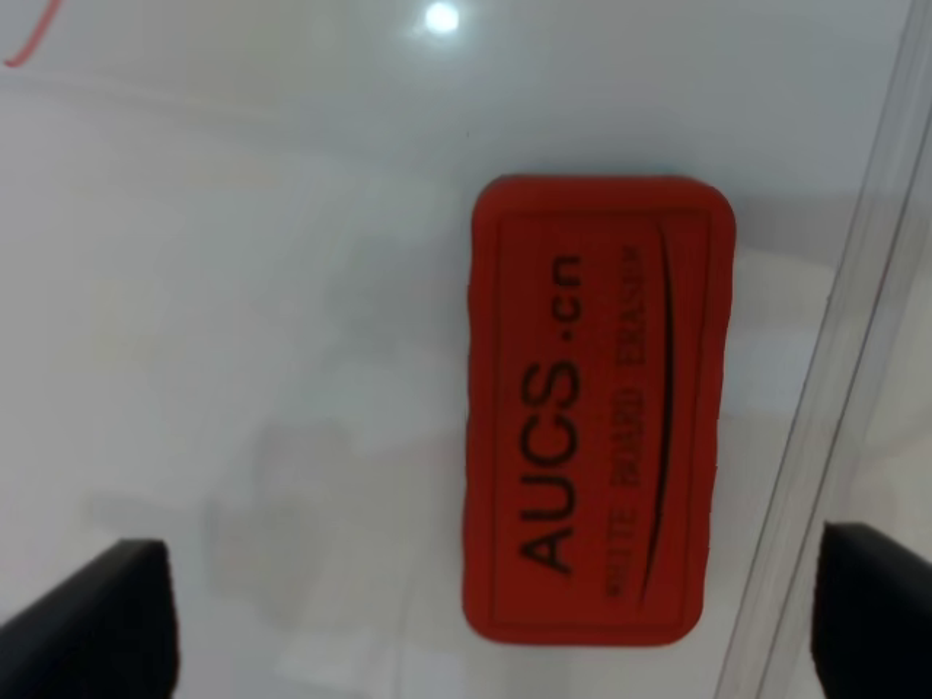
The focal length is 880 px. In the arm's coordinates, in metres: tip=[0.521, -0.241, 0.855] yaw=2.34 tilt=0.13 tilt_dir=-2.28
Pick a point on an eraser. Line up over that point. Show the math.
Eraser: pixel (600, 283)
Going straight down, the gripper lands at: (472, 382)
Offset right in the picture ≈ 0.029 m
Offset up in the picture ≈ 0.022 m
Picture right, in the arm's axes = (cos(yaw), sin(yaw)) = (cos(2.34), sin(2.34)) = (-0.696, 0.718)
Picture up, in the arm's axes = (-sin(yaw), cos(yaw)) = (-0.718, -0.696)
Move = offset right × picture right + offset up × picture up = 0.029 × (-0.696, 0.718) + 0.022 × (-0.718, -0.696) = (-0.036, 0.006) m
Goal = tip + move = (0.521, -0.241) + (-0.036, 0.006) = (0.485, -0.235) m
Distance to move = √((-0.036)² + 0.006²) = 0.036 m
Already lined up (within 0.02 m)? 0.036 ≥ 0.02, so no
